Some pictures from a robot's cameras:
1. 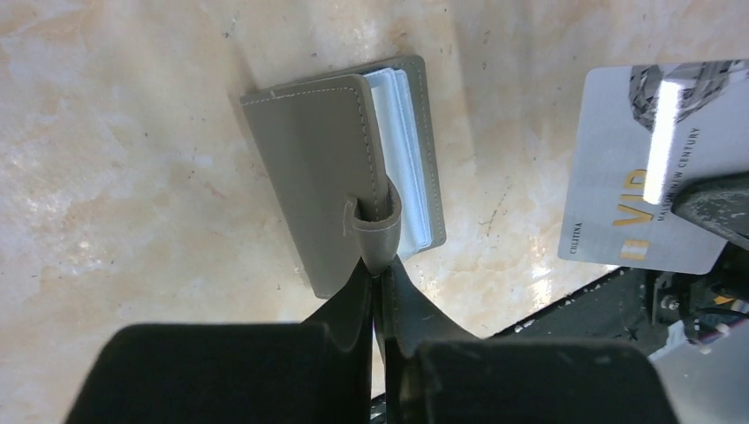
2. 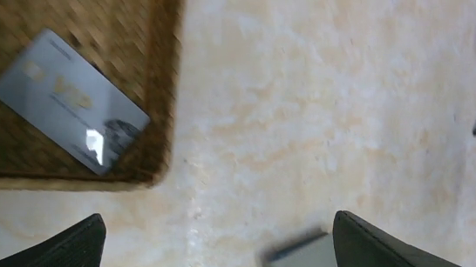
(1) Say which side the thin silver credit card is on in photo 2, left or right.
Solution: Left.
